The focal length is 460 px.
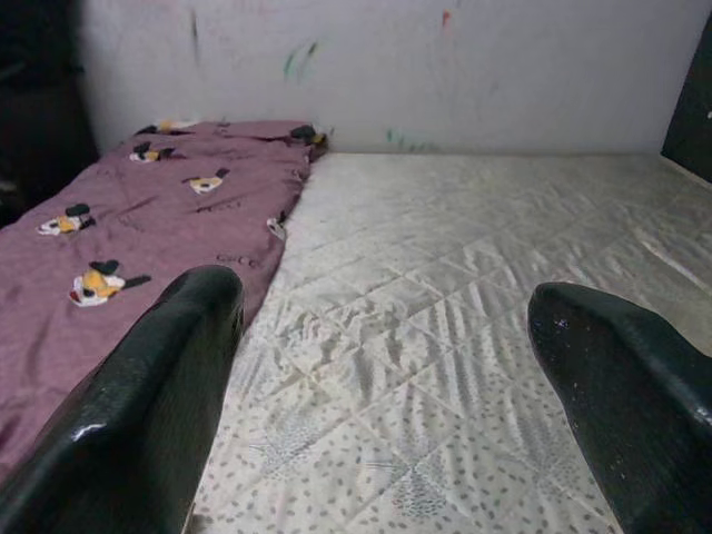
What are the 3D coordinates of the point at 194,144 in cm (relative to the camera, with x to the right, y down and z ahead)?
(-46.8, -35.4, 128.6)

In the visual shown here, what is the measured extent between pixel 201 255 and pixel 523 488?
2.119ft

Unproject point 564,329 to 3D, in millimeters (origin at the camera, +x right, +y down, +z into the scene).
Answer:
(40, 12, 87)

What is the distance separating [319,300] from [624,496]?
0.69 m

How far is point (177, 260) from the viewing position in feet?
2.72

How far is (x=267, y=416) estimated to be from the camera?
22.02 inches

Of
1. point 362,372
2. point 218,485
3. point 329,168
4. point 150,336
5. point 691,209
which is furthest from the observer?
point 329,168

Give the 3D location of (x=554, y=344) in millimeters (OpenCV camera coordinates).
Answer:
(40, 15, 92)

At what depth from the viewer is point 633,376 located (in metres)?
0.07

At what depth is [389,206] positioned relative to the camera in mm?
1072

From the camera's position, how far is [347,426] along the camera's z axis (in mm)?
545

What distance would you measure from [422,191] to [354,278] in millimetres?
431

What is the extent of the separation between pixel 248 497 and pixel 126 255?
0.56 m

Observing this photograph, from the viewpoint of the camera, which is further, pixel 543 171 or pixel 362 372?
pixel 543 171

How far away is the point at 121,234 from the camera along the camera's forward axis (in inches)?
36.16

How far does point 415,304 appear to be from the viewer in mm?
750

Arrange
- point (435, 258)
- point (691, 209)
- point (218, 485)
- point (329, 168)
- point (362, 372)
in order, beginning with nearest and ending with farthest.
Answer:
1. point (218, 485)
2. point (362, 372)
3. point (435, 258)
4. point (691, 209)
5. point (329, 168)

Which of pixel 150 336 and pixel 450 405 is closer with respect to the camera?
pixel 150 336

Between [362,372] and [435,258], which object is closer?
[362,372]

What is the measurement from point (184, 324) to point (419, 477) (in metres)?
0.48

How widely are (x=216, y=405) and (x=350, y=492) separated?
439 millimetres

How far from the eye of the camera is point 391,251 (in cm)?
89.3

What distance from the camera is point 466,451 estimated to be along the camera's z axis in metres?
0.51
